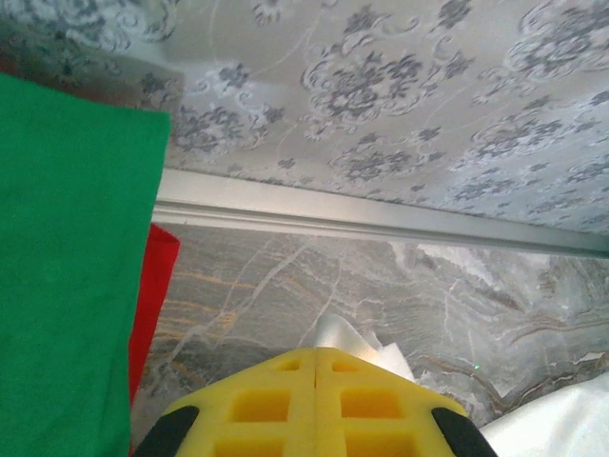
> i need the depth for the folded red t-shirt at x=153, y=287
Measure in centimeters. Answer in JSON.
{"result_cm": 18.0}
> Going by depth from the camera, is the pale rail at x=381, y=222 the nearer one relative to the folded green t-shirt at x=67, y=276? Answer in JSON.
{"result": false}
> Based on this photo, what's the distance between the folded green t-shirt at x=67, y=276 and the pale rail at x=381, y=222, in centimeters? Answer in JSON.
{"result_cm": 24.0}
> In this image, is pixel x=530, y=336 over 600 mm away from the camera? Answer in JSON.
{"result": false}
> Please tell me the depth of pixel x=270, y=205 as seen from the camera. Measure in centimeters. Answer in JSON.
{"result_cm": 26.2}
